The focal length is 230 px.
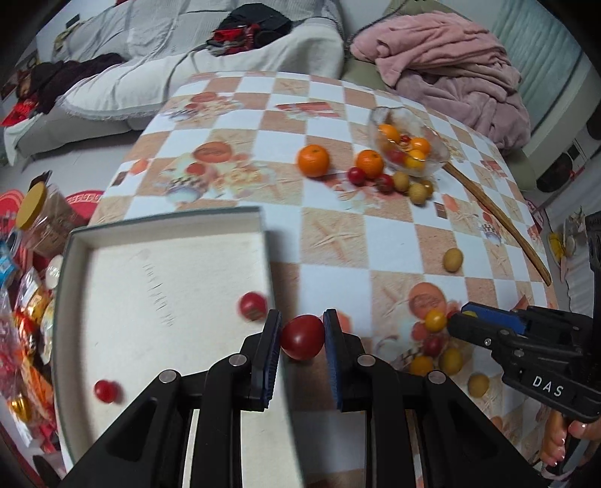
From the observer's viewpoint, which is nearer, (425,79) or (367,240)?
(367,240)

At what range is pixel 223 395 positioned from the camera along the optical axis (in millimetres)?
60

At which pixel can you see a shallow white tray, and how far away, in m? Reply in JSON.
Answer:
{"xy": [165, 277], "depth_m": 0.179}

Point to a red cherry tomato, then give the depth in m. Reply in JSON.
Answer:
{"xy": [302, 336], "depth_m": 0.108}

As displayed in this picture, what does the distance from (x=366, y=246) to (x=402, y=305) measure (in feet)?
0.227

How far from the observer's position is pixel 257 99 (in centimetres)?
32.2

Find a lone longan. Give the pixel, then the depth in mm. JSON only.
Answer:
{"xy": [453, 259], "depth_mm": 215}

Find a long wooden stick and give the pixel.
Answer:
(505, 219)

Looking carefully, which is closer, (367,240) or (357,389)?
(357,389)

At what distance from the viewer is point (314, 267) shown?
209 mm

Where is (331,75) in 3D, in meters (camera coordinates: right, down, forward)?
(0.091, -0.583, 0.573)

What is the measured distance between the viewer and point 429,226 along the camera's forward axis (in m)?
0.253

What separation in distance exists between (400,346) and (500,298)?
0.185 metres

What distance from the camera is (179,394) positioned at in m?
0.061

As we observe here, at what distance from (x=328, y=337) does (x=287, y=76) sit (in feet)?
1.561

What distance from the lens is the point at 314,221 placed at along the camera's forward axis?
23.1 centimetres

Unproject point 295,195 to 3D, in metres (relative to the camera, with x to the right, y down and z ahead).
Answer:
(-0.007, -0.065, 0.242)

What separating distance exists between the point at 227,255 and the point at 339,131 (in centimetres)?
24.8

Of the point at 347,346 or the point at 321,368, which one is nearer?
the point at 347,346

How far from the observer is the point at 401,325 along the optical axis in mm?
196

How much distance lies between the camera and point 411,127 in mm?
304
